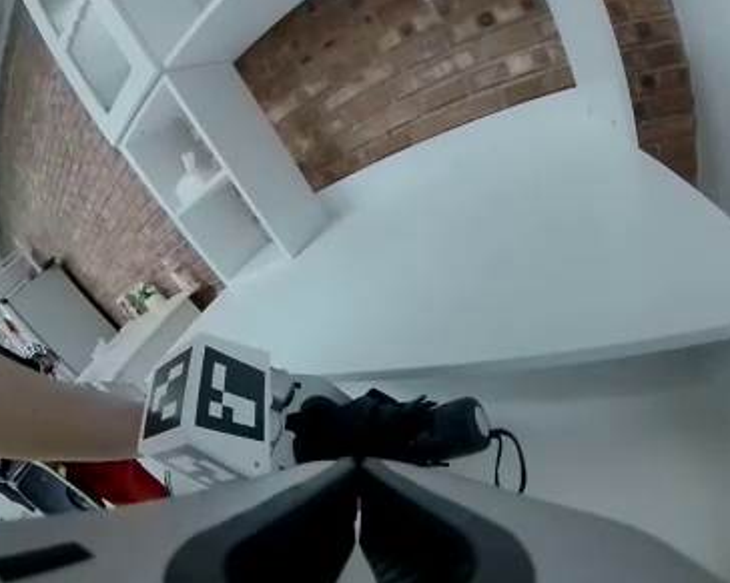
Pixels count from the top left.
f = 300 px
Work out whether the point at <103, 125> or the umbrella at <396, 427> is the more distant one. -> The point at <103, 125>
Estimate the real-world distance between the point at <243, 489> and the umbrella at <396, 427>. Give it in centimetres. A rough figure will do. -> Around 15 centimetres
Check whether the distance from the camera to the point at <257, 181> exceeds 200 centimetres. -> No
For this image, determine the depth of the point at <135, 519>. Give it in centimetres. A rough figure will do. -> Around 5 centimetres
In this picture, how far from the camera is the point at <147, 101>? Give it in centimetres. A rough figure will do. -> Around 53 centimetres
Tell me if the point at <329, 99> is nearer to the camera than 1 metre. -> Yes
